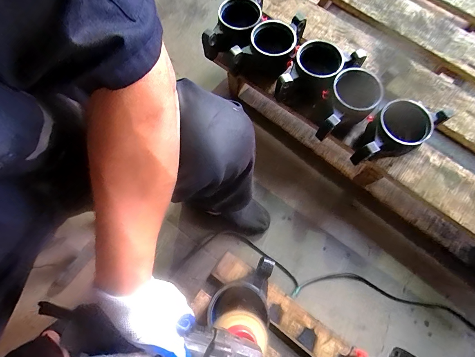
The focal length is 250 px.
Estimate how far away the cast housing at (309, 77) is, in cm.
64.7
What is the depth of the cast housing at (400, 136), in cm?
60.7
